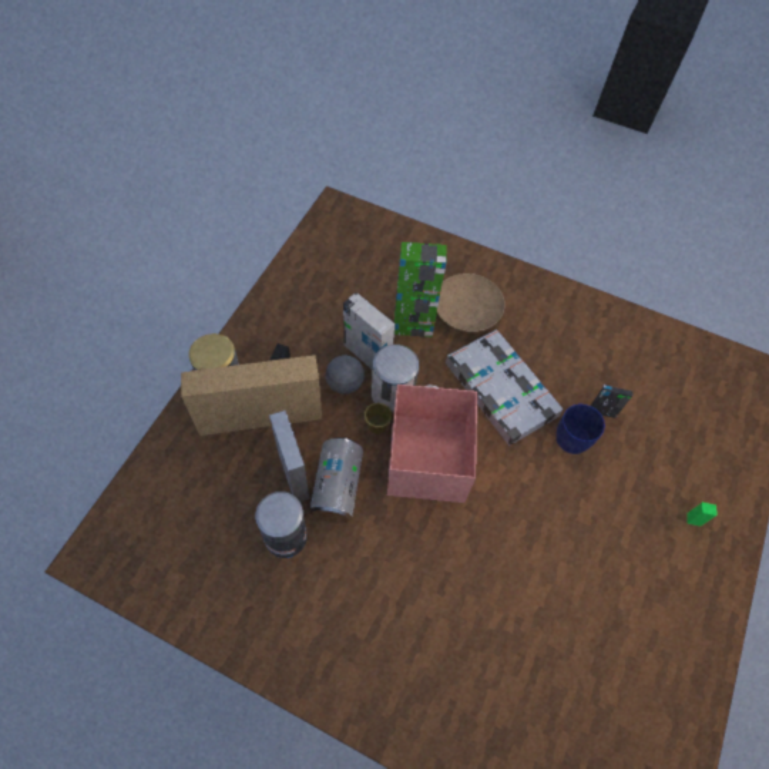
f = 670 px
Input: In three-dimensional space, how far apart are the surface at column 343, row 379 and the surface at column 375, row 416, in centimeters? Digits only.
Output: 8.7
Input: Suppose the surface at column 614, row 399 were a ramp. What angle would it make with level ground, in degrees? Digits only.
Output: 88
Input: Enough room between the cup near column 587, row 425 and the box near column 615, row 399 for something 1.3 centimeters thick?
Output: Yes.
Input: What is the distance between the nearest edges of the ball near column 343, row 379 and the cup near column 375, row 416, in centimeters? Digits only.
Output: 4.1
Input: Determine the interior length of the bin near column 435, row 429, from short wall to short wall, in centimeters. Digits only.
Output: 14.2
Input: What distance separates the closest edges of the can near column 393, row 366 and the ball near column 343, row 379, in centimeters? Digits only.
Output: 1.6
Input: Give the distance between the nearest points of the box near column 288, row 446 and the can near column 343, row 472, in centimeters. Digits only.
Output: 0.8
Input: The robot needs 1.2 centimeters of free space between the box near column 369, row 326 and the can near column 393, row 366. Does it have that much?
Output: No.
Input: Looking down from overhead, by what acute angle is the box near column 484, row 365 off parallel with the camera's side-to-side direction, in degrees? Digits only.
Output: 58
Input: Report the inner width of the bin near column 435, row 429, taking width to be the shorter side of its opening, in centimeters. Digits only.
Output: 12.3
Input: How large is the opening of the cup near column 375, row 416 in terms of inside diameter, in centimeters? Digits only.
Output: 4.1
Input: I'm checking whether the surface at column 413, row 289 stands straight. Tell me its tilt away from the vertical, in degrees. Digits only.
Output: 0
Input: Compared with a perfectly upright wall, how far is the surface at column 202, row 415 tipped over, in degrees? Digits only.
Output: 0
